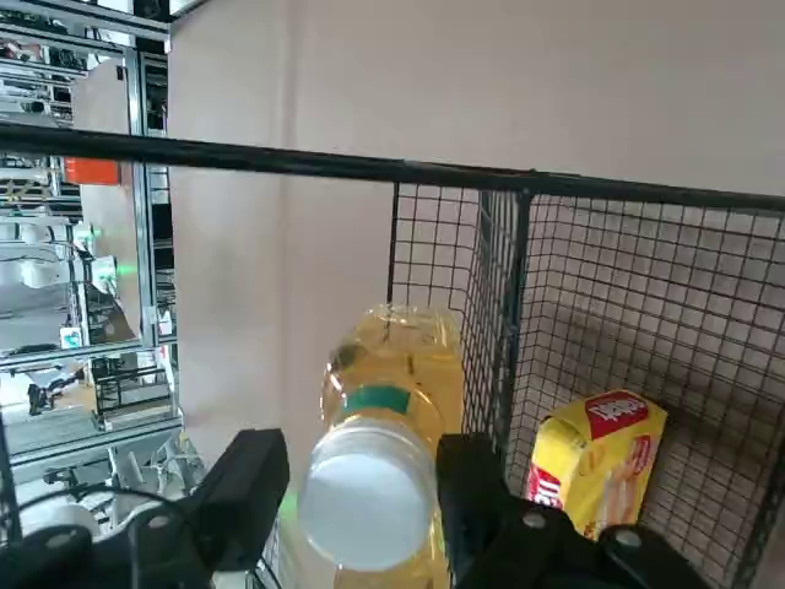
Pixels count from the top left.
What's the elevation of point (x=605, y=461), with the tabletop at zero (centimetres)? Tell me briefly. It's 7.3 cm up.
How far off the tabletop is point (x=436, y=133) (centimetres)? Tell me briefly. Its height is 0.0 cm.
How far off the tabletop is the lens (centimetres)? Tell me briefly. The camera is at 33.6 cm.
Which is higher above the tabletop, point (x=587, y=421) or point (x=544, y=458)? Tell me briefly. It's point (x=544, y=458).
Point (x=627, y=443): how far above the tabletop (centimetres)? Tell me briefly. Its height is 5.6 cm.
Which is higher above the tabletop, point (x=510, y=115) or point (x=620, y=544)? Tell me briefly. Point (x=620, y=544) is higher.
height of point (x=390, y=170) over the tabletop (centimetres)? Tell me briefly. Its height is 26.8 cm.
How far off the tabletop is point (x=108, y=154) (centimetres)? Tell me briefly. It's 32.3 cm up.
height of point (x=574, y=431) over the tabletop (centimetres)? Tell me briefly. It's 9.5 cm up.
